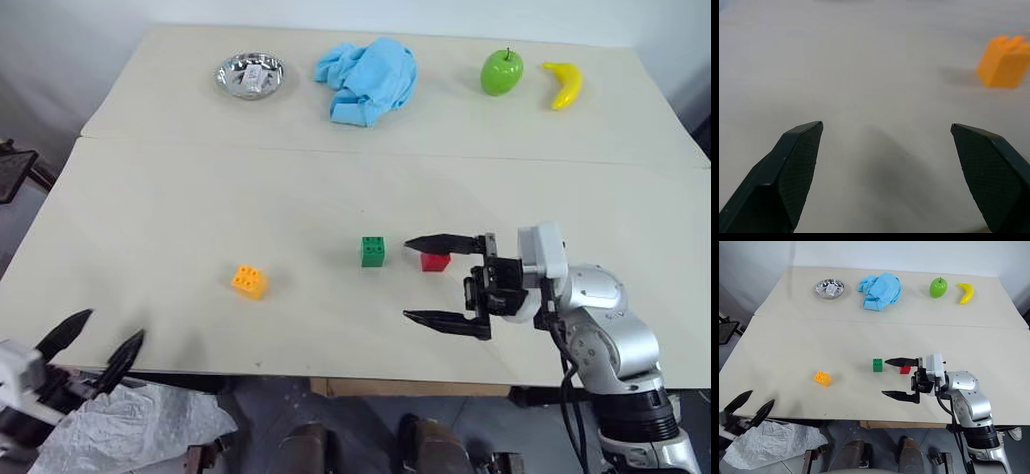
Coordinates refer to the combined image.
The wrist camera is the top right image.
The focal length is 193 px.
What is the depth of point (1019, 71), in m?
0.177
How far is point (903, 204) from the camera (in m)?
0.102
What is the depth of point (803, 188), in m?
0.073
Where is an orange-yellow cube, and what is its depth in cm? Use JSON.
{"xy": [1003, 60], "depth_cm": 17.5}
